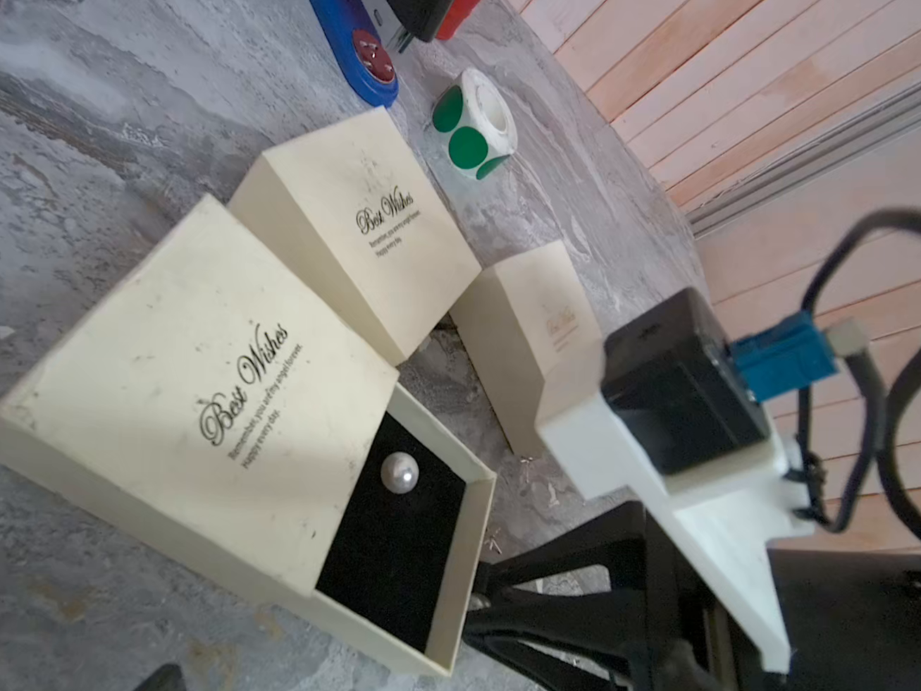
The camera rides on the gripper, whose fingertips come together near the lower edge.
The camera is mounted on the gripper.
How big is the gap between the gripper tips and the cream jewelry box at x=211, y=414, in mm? 75
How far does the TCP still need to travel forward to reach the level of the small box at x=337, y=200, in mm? 120
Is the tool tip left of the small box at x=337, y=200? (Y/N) N
